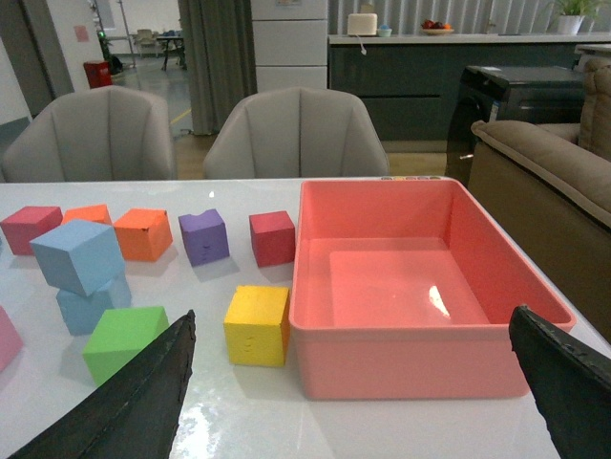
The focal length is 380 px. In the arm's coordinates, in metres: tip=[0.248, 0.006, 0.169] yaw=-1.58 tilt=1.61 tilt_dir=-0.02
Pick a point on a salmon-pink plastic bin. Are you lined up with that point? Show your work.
Salmon-pink plastic bin: at (411, 353)
Going straight down, the gripper lands: below the picture
Offset right in the picture: about 0.079 m
Offset up in the picture: about 0.167 m
Picture right, in the arm's axes = (cos(yaw), sin(yaw)) = (cos(-1.58), sin(-1.58)) = (-0.009, -1.000)
Picture up, in the arm's axes = (-sin(yaw), cos(yaw)) = (1.000, -0.009)
Move = offset right * picture right + offset up * picture up = 0.079 * (-0.009, -1.000) + 0.167 * (1.000, -0.009) = (0.166, -0.081) m
New position = tip + move = (0.248, 0.006) + (0.166, -0.081) = (0.414, -0.075) m
Length of the move = sqrt(0.166^2 + (-0.081)^2) = 0.185 m
Lined up (within 0.02 m)? 0.185 >= 0.02, so no
